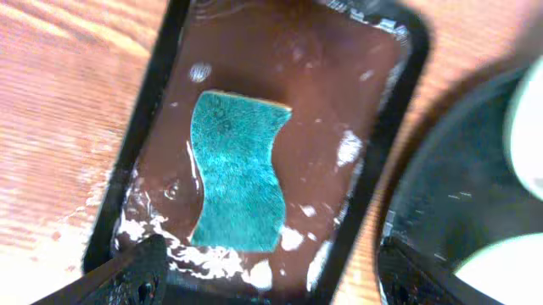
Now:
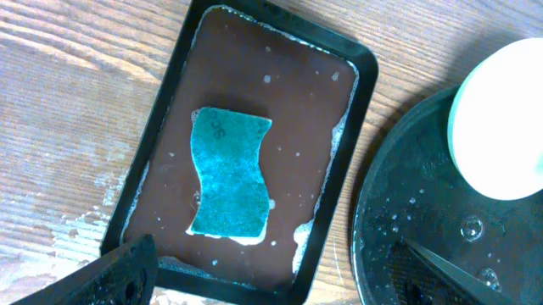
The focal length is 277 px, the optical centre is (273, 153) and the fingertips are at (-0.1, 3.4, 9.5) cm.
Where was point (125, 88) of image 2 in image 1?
[108, 63]
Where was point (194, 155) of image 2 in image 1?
[195, 151]
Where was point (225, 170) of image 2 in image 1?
[232, 171]
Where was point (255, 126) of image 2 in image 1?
[269, 117]
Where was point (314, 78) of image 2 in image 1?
[346, 55]
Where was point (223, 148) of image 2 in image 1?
[229, 145]
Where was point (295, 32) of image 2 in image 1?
out of view
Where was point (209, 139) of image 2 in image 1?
[213, 133]
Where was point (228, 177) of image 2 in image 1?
[235, 179]
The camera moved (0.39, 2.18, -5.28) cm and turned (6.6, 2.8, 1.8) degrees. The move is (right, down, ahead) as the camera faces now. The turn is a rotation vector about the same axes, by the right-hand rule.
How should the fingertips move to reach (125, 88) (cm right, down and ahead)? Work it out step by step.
In image 1: (108, 63)
Lens distortion: small
With the camera's turn undone = (108, 63) rotated by (-6.6, -2.8, -1.8) degrees = (92, 100)
Shift in x = 92 − 125 = -33 px
Pixels from centre = 92 − 273 = -181 px
Depth = (focal length × move right − pixels from centre × move ahead) ÷ shift = (277 × 0.39 − (-181) × (-5.28)) ÷ (-33) = (108.03 − 955.68) ÷ (-33) = -847.65 ÷ (-33) = 25.7 cm
Right of the camera ≈ -13.9 cm
Down from the camera ≈ -6.1 cm
From the fingertips = (right, down, depth) − fingertips = (-13.9, -6.1, 25.7) − (-0.1, 3.4, 9.5) = (-13.8, -9.5, 16.2) cm
If I closed now, would that point be between the fingertips? no
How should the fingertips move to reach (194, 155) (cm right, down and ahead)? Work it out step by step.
In image 1: (195, 151)
Lens distortion: small
With the camera's turn undone = (195, 151) rotated by (-6.6, -2.8, -1.8) degrees = (180, 186)
Shift in y = 186 − 155 = 31 px
Pixels from centre = 186 − 153 = 33 px
Depth = (focal length × move down − pixels from centre × move ahead) ÷ shift = (277 × 2.18 − 33 × (-5.28)) ÷ 31 = (603.86 − (-174.24)) ÷ 31 = 778.1 ÷ 31 = 25.1 cm
Right of the camera = (x − centre x) × depth ÷ focal length = (194 − 273) × 25.1 ÷ 277 = -7.2 cm
Down from the camera = (y − centre y) × depth ÷ focal length = (155 − 153) × 25.1 ÷ 277 = 0.2 cm
From the fingertips = (right, down, depth) − fingertips = (-7.2, 0.2, 25.1) − (-0.1, 3.4, 9.5) = (-7.1, -3.2, 15.6) cm
If I closed now, would that point be between the fingertips? no
